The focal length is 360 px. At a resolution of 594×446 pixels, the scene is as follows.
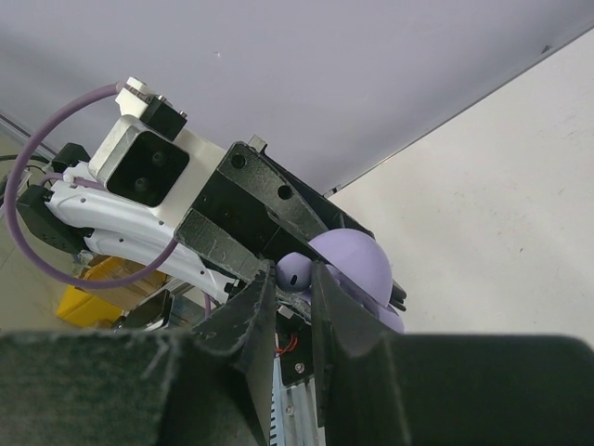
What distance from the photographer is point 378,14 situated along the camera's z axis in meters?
0.581

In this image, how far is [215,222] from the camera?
21.8 cm

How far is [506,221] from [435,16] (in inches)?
14.60

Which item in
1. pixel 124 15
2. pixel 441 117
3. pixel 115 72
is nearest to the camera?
pixel 124 15

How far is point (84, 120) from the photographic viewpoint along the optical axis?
0.626 metres

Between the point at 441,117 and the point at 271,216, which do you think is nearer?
the point at 271,216

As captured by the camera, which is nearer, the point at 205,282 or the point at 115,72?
the point at 205,282

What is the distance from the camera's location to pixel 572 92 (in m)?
0.507

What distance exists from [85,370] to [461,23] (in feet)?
2.420

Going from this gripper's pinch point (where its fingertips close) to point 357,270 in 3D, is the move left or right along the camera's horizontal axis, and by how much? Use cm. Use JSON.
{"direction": "right", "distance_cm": 2.4}

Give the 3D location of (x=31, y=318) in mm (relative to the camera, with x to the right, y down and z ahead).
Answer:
(-1682, 582, 2248)

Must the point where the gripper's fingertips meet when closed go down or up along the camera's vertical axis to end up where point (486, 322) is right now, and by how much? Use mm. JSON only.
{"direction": "down", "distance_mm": 90}

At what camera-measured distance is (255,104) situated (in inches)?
25.81

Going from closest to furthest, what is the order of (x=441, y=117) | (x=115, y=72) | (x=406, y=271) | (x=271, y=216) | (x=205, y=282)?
1. (x=271, y=216)
2. (x=205, y=282)
3. (x=406, y=271)
4. (x=115, y=72)
5. (x=441, y=117)

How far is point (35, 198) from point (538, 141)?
625 millimetres

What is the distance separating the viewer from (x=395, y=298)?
161 mm

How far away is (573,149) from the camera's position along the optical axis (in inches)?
17.94

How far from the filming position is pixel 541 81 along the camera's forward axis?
553 mm

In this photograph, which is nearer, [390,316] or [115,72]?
[390,316]

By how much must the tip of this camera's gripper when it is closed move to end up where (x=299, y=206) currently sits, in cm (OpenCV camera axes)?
(0.2, -2.8, 4.1)

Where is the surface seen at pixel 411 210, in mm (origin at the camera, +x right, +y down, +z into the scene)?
(175, -23, 559)

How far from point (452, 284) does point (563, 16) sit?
539 mm

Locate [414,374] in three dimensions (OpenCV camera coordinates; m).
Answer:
(0.010, 0.013, 0.032)

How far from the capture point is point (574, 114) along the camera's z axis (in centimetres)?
48.5

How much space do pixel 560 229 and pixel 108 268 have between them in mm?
863

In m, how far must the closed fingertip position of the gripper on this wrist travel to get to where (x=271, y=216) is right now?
0.055

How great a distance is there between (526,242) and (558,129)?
18.2cm
